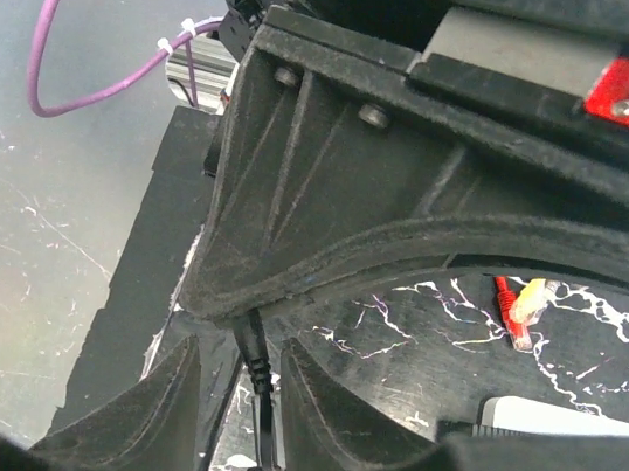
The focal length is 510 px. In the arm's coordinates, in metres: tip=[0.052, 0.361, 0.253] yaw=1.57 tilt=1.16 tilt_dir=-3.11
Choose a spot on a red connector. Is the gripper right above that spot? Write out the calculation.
Red connector: pixel (518, 330)
Spot straight below the gripper: (251, 394)
Offset right in the picture ≈ 0.193 m
Offset up in the picture ≈ 0.040 m
Picture right, in the arm's axes = (cos(yaw), sin(yaw)) = (cos(1.57), sin(1.57)) = (0.001, 1.000)
Picture up, in the arm's axes = (-sin(yaw), cos(yaw)) = (-1.000, 0.001)
Move = offset right × picture right + offset up × picture up = 0.193 × (0.001, 1.000) + 0.040 × (-1.000, 0.001) = (-0.040, 0.193) m
Target = tip + move = (0.052, 0.361) + (-0.040, 0.193) = (0.012, 0.554) m
Distance to move = √((-0.040)² + 0.193²) = 0.197 m
Lined up (within 0.02 m)? 0.197 ≥ 0.02, so no
